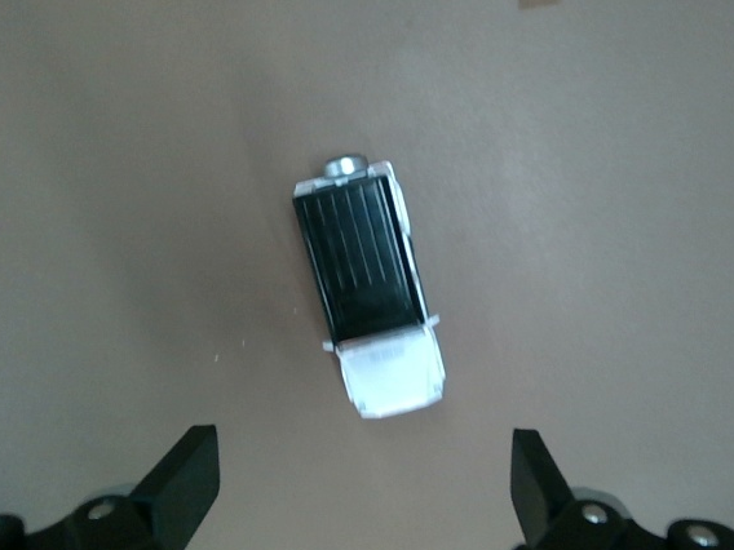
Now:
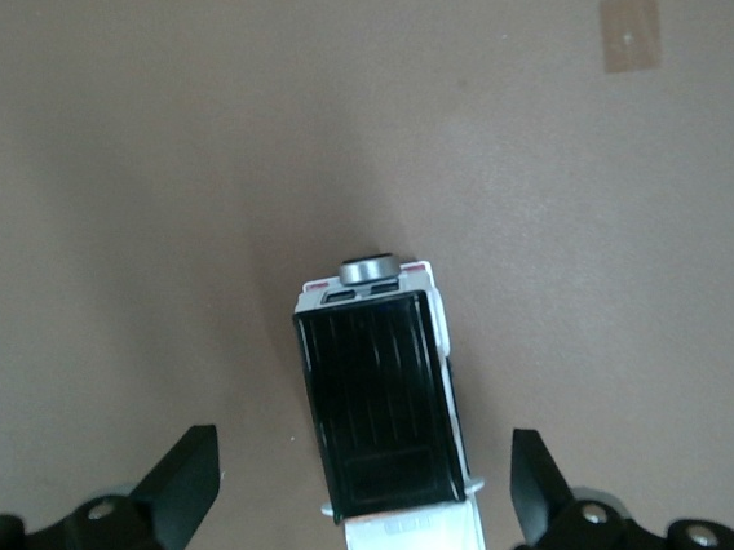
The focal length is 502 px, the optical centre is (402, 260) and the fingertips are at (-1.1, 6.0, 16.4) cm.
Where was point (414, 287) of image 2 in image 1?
[378, 174]
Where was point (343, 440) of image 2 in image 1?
[333, 286]
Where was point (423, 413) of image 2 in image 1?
[389, 263]
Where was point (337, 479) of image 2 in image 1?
[333, 315]
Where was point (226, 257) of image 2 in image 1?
[231, 172]
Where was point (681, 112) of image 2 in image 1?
[580, 38]
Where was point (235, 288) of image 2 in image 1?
[240, 195]
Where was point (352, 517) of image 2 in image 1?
[345, 340]
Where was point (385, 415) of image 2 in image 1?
[361, 265]
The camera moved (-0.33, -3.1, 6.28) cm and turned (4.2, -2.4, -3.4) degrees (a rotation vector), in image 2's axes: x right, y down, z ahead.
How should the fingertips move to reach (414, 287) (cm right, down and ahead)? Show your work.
Same point in image 1: (378, 174)
Lens distortion: small
With the camera's turn undone = (378, 174) rotated by (-4.2, 2.4, 3.4) degrees = (403, 211)
Parallax in y = 211 - 287 = -76 px
Pixels from centre = 211 - 260 = -49 px
Depth = (focal length * move down - pixels from centre * move ahead) / parallax = (502 * (-3.1) - (-49) * 6.28) / (-76) = (-1556.2 - (-307.72)) / (-76) = -1248.48 / (-76) = 16.4 cm
Right of the camera = (x - centre x) * depth / focal length = (414 - 402) * 16.4 / 502 = 0.4 cm
Down from the camera = (y - centre y) * depth / focal length = (287 - 260) * 16.4 / 502 = 0.9 cm
Offset = (right, down, depth) - fingertips = (0.4, 0.9, 16.4) - (-1.1, 6.0, 16.4) = (1.5, -5.1, 0.0) cm
Between the fingers? no
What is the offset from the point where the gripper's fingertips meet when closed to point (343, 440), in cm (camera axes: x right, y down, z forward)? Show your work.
Same point in image 1: (333, 286)
Lens distortion: small
With the camera's turn undone = (333, 286) rotated by (-4.2, 2.4, 3.4) degrees = (351, 319)
Parallax in y = 319 - 440 = -121 px
Pixels from centre = 319 - 260 = 59 px
Depth = (focal length * move down - pixels from centre * move ahead) / parallax = (502 * (-3.1) - 59 * 6.28) / (-121) = (-1556.2 - 370.52) / (-121) = -1926.72 / (-121) = 15.9 cm
Right of the camera = (x - centre x) * depth / focal length = (343 - 402) * 15.9 / 502 = -1.9 cm
Down from the camera = (y - centre y) * depth / focal length = (440 - 260) * 15.9 / 502 = 5.7 cm
Offset = (right, down, depth) - fingertips = (-1.9, 5.7, 15.9) - (-1.1, 6.0, 16.4) = (-0.8, -0.3, -0.5) cm
Between the fingers? yes
